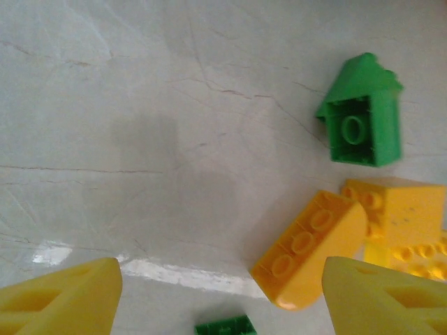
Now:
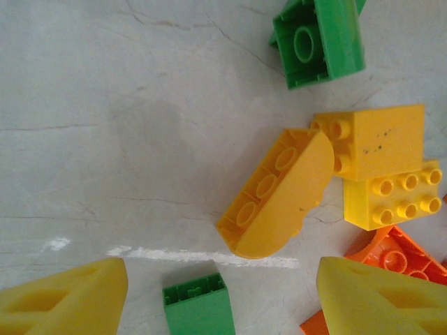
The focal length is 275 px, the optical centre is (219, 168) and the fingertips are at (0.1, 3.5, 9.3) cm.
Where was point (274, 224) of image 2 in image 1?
[310, 281]
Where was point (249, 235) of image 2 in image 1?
[288, 288]
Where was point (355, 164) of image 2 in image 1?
[385, 233]
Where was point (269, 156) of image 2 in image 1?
[304, 214]
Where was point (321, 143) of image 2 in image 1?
[358, 214]
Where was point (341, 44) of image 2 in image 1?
[387, 139]
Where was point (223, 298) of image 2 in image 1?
out of view
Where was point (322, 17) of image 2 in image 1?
[377, 119]
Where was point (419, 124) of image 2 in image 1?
[440, 203]
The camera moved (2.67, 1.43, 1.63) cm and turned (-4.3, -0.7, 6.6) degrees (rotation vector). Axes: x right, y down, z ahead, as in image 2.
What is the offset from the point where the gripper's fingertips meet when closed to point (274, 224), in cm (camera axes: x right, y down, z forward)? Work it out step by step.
Same point in image 1: (310, 281)
Lens distortion: small
With the camera's turn undone = (310, 281) rotated by (4.3, 0.7, -6.6) degrees = (322, 247)
Parallax in x = 322 - 274 = 48 px
Pixels from centre = 322 - 219 = 103 px
Depth = (focal length * move right - pixels from centre * move ahead) / parallax = (275 * 2.67 - 103 * 1.63) / 48 = (734.25 - 167.89) / 48 = 566.36 / 48 = 11.8 cm
Right of the camera = (x - centre x) * depth / focal length = (274 - 219) * 11.8 / 275 = 2.4 cm
Down from the camera = (y - centre y) * depth / focal length = (224 - 168) * 11.8 / 275 = 2.4 cm
From the fingertips = (right, down, depth) - fingertips = (2.4, 2.4, 11.8) - (0.1, 3.5, 9.3) = (2.3, -1.1, 2.5) cm
If I closed now, would that point be between the fingertips? no
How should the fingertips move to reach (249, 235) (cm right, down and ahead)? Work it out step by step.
Same point in image 1: (288, 288)
Lens distortion: small
With the camera's turn undone = (288, 288) rotated by (4.3, 0.7, -6.6) degrees = (301, 256)
Parallax in x = 301 - 249 = 52 px
Pixels from centre = 301 - 219 = 82 px
Depth = (focal length * move right - pixels from centre * move ahead) / parallax = (275 * 2.67 - 82 * 1.63) / 52 = (734.25 - 133.66) / 52 = 600.59 / 52 = 11.5 cm
Right of the camera = (x - centre x) * depth / focal length = (249 - 219) * 11.5 / 275 = 1.3 cm
Down from the camera = (y - centre y) * depth / focal length = (235 - 168) * 11.5 / 275 = 2.8 cm
From the fingertips = (right, down, depth) - fingertips = (1.3, 2.8, 11.5) - (0.1, 3.5, 9.3) = (1.2, -0.7, 2.2) cm
If I closed now, would that point be between the fingertips? no
